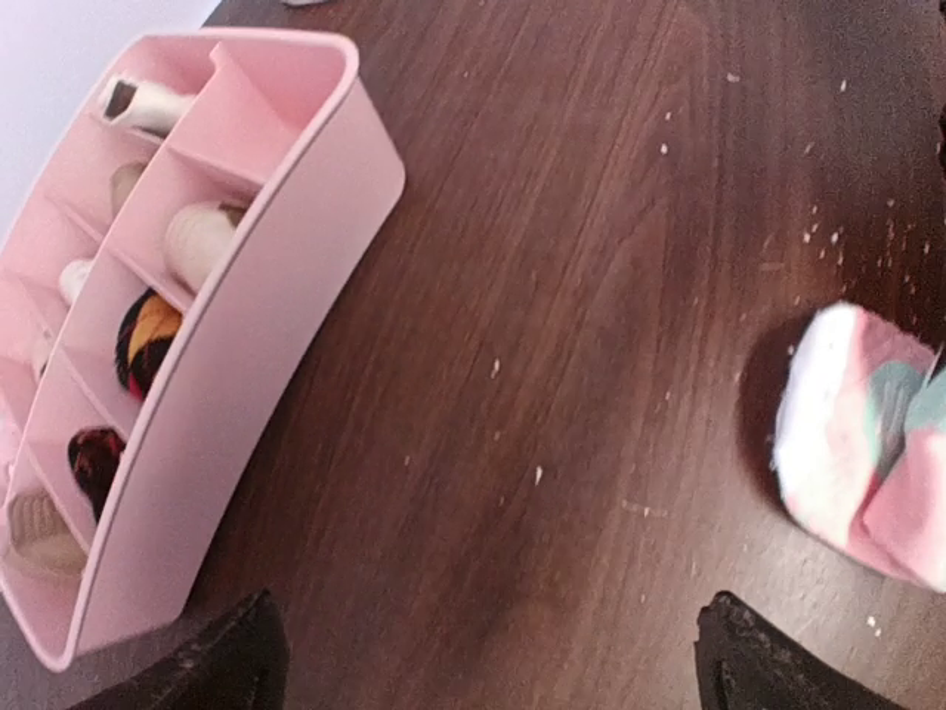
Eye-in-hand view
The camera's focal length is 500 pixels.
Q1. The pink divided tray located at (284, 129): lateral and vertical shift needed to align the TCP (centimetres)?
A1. Left 12.2 centimeters, then up 11.1 centimeters.

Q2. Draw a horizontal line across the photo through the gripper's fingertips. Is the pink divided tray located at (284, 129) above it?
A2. Yes.

